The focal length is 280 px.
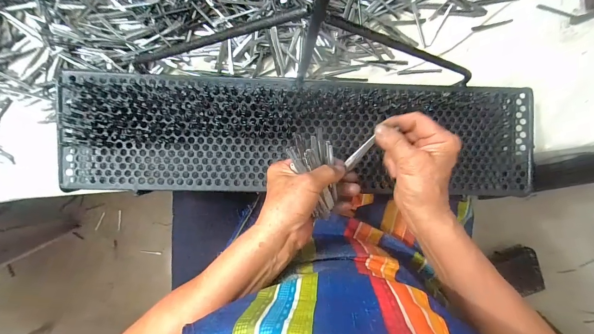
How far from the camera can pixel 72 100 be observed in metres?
0.34

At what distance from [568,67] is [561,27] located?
0.06 metres

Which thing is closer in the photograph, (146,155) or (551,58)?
(146,155)

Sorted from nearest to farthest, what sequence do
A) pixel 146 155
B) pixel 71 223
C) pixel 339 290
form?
pixel 339 290, pixel 146 155, pixel 71 223

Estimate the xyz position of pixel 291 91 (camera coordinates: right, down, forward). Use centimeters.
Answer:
(-0.7, -9.7, 36.3)

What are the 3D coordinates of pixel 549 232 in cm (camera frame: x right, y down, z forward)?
(96.2, 24.9, 107.1)

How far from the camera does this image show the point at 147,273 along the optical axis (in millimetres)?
974

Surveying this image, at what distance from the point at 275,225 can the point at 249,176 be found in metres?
0.11

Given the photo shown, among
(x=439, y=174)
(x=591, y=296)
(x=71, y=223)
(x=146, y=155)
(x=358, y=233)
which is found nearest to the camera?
(x=439, y=174)

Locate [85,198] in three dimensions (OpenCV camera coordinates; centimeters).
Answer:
(-68.2, 10.1, 90.7)

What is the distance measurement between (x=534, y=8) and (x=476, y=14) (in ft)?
0.29

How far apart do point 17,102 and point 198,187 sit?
0.975ft

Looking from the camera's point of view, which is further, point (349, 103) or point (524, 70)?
point (524, 70)

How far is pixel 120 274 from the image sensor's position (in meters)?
0.96

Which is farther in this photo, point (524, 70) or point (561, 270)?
point (561, 270)

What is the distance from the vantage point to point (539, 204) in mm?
1063

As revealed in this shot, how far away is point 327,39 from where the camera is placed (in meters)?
0.42

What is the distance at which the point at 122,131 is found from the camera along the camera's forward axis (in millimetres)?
348

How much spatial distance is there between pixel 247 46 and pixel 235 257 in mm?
298

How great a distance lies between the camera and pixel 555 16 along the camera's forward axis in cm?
43.9

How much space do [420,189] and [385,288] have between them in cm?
10.2

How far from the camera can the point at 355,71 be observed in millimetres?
428

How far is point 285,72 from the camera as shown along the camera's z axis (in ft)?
1.38
